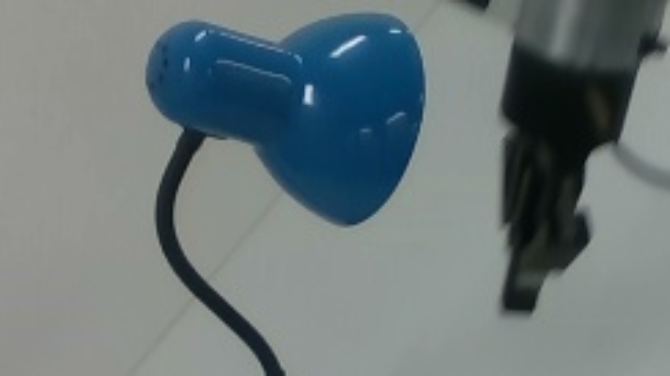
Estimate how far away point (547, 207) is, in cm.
97.4
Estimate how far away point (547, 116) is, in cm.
94.0
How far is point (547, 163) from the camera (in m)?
0.96
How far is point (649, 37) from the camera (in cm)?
92.3
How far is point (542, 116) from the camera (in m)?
0.94
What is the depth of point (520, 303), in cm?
102.9
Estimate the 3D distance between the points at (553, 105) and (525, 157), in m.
0.07
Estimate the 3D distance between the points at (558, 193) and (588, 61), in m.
0.08
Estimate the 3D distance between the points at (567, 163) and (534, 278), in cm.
9.6
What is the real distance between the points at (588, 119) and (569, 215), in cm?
5.6
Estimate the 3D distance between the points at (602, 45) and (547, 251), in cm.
12.8
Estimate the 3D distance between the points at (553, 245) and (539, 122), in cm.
7.2
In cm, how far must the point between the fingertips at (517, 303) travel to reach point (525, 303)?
1.7
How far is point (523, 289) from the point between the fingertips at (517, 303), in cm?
2.4
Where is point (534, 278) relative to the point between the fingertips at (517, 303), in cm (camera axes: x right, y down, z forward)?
0.9, -1.5, -2.4
